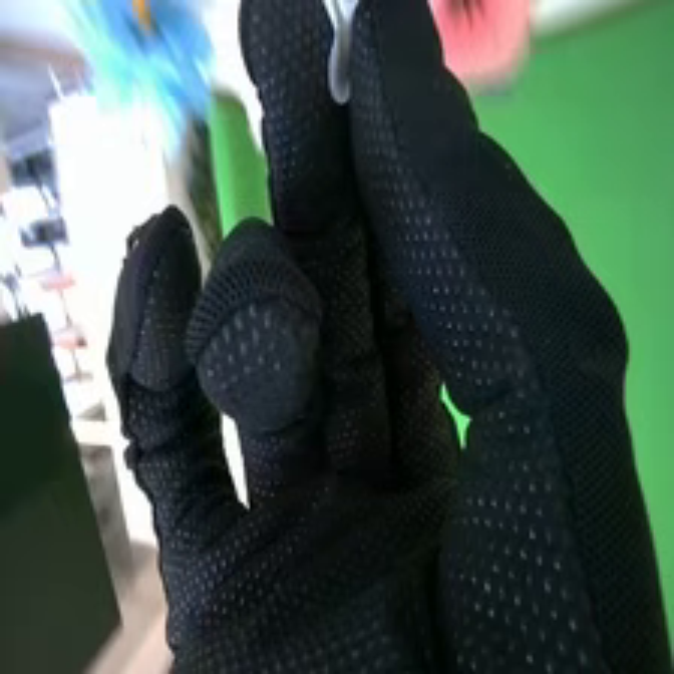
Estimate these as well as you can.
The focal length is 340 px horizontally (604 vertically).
distance camera to point [356, 446] ... 0.097 metres
